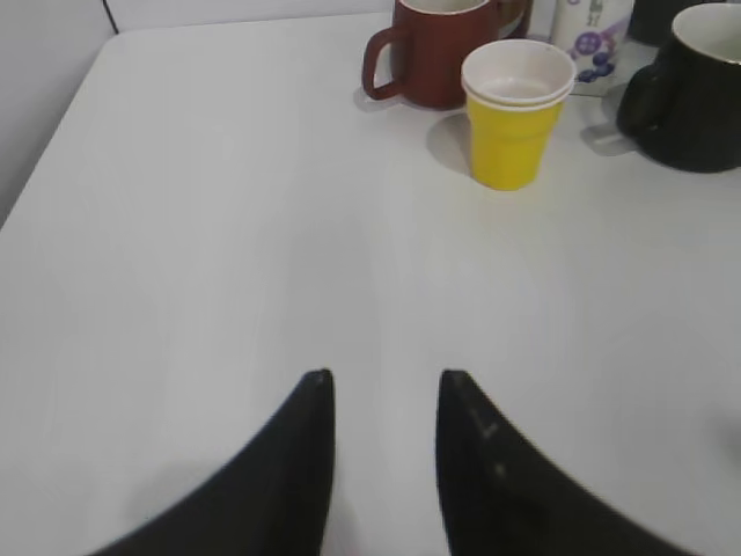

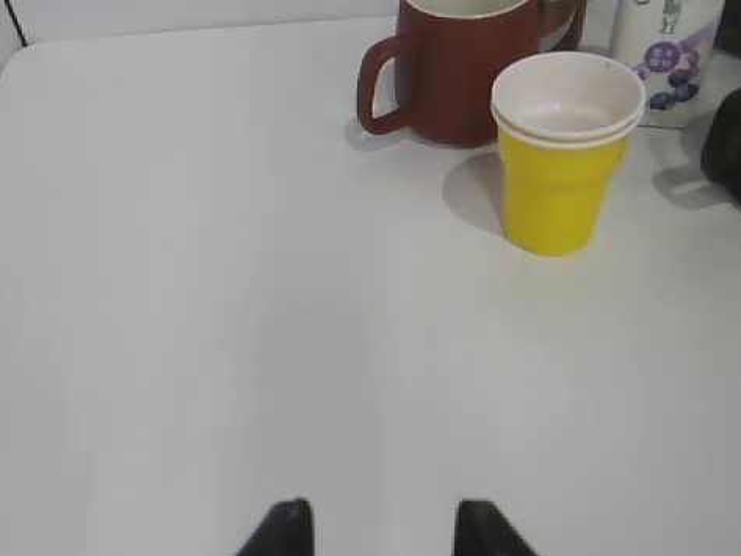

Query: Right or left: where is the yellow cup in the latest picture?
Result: right
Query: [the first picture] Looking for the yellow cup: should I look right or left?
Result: right
